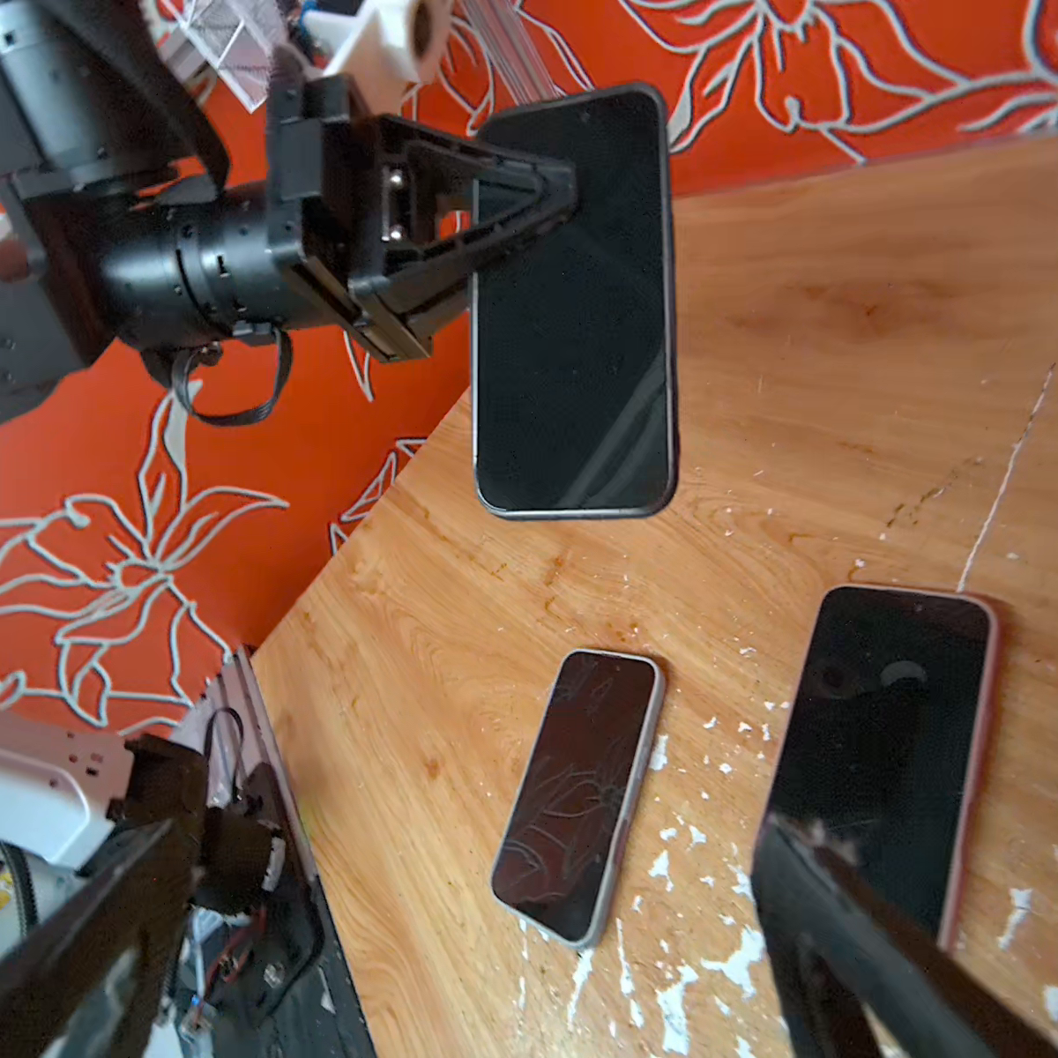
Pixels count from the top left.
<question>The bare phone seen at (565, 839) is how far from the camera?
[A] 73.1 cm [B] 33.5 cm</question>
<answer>B</answer>
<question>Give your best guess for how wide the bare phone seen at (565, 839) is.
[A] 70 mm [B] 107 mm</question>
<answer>A</answer>
